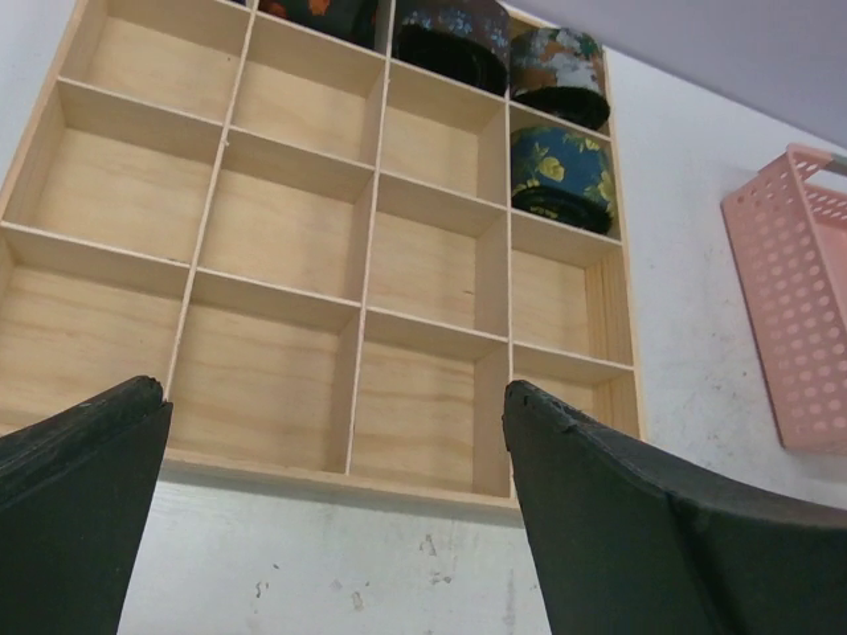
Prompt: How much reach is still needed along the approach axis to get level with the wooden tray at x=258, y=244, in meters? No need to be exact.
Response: 0.23 m.

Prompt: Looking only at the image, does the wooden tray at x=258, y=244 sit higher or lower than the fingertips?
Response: In the image, the wooden tray at x=258, y=244 appears higher than the fingertips.

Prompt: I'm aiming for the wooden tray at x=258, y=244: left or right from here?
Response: Should be left.

